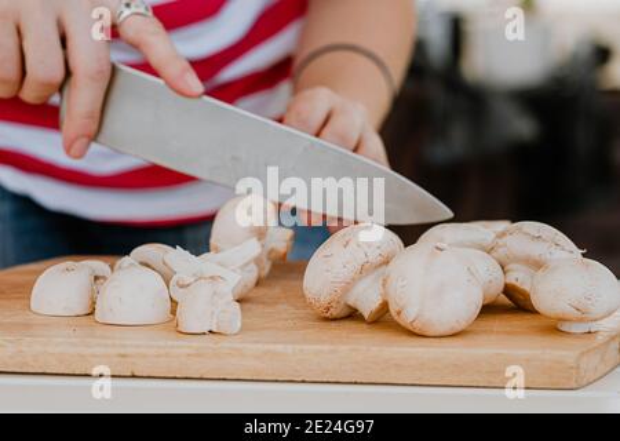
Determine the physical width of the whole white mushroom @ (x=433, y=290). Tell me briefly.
Close to 4.6 centimetres.
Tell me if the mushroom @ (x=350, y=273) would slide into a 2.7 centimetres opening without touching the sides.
no
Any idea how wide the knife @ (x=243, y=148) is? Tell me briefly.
Around 4.3 centimetres, I'd say.
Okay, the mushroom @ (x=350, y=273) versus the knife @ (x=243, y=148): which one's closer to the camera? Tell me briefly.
The mushroom is closest.
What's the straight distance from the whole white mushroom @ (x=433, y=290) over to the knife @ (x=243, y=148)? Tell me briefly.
Roughly 20.5 centimetres.
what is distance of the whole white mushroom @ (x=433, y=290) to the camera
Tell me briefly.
70.0 centimetres from the camera.
